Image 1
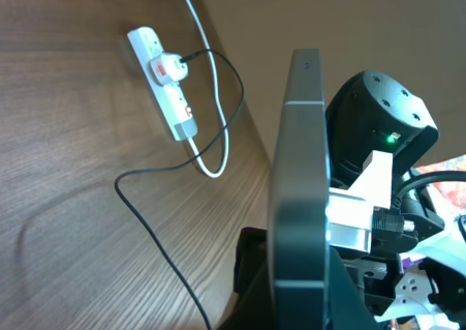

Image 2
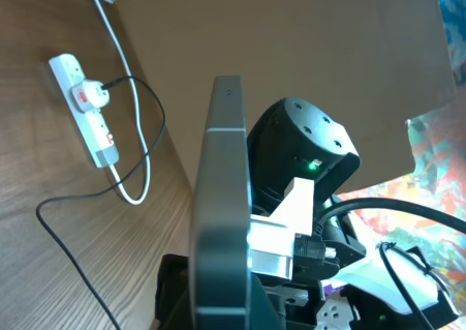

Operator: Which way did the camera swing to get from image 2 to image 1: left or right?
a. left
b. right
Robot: a.
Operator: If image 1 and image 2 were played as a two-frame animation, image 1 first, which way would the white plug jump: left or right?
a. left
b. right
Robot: a.
